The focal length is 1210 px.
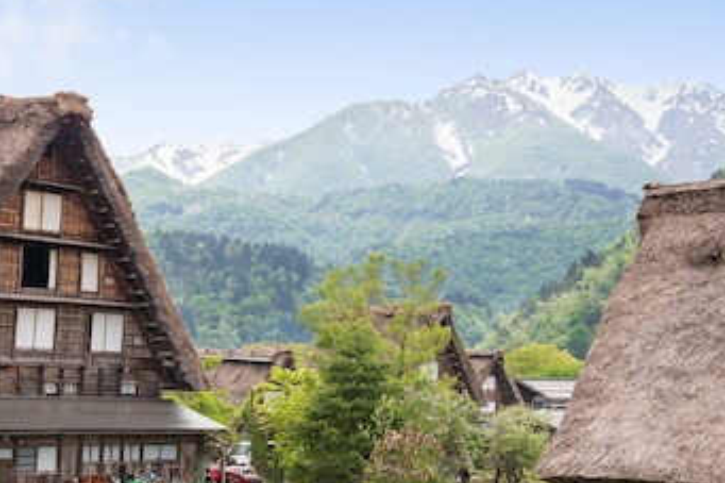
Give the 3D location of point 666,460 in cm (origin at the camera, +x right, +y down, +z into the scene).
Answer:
(531, 383, 2152)

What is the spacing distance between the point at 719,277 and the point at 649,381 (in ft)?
9.95

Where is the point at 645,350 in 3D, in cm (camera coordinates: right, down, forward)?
(556, 213, 2417)

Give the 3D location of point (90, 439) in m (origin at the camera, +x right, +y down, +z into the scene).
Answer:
(-7.48, 5.43, 33.24)

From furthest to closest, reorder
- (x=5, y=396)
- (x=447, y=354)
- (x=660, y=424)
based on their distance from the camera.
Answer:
1. (x=447, y=354)
2. (x=5, y=396)
3. (x=660, y=424)

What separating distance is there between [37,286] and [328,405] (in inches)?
357

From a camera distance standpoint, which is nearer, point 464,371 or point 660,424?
point 660,424

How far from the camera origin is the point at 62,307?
114 feet

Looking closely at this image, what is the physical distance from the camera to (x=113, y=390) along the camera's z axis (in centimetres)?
3597

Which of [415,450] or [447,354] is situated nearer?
[415,450]

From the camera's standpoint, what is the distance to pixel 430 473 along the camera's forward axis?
29.9 meters

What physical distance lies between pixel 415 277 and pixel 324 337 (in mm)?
5644

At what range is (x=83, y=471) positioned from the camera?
33035 millimetres

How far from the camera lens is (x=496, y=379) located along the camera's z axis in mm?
65910

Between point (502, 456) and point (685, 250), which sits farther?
point (502, 456)

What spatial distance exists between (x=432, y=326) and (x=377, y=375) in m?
9.87

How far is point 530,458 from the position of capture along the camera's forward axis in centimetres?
3647

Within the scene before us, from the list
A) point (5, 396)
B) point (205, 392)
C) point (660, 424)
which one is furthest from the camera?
point (205, 392)

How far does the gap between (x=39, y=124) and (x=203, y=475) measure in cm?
1136

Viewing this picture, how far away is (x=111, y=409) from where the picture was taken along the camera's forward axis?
34.3 meters

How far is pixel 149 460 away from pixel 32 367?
4.38 metres

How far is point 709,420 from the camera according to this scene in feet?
71.7

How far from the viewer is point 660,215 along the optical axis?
2766cm
